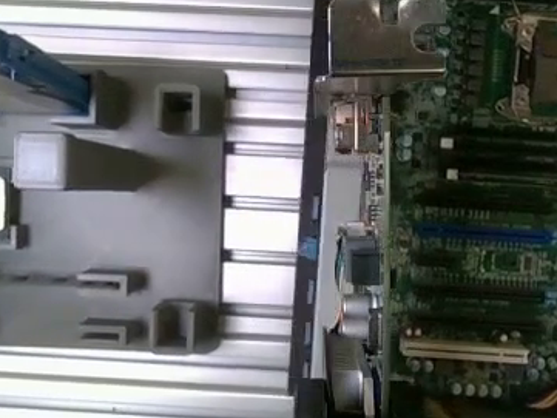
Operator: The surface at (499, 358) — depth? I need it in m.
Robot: about 0.400 meters
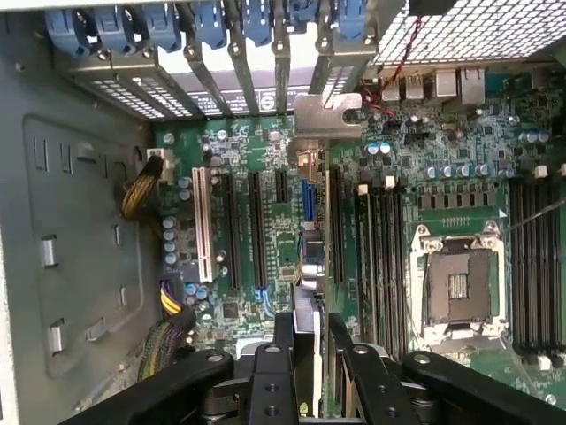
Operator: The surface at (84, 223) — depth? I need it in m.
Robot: about 0.180 meters
